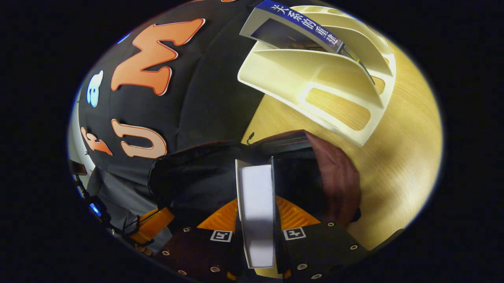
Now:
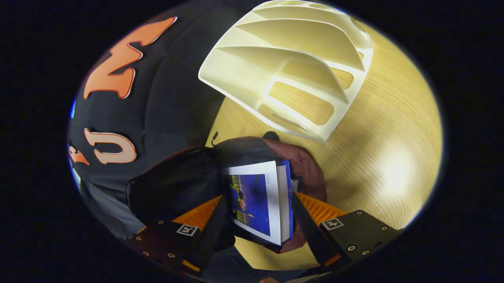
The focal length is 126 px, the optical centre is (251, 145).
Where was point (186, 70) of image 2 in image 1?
[223, 72]
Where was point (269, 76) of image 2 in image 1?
[305, 82]
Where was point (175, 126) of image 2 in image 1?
[210, 128]
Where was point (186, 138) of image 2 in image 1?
[219, 141]
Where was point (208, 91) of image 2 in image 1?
[244, 96]
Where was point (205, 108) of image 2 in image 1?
[241, 113]
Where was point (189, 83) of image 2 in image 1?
[226, 86]
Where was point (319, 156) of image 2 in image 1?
[356, 162]
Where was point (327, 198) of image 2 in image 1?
[358, 206]
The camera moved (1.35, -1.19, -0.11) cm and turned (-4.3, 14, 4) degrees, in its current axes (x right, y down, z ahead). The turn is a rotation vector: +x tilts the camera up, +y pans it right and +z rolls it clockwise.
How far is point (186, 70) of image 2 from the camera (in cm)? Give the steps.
Match in image 1: (223, 72)
Lens distortion: too large to triangulate
Depth ≈ 29.9 cm
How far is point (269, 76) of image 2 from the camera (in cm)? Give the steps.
Match in image 1: (305, 82)
Lens distortion: too large to triangulate
Depth ≈ 27.7 cm
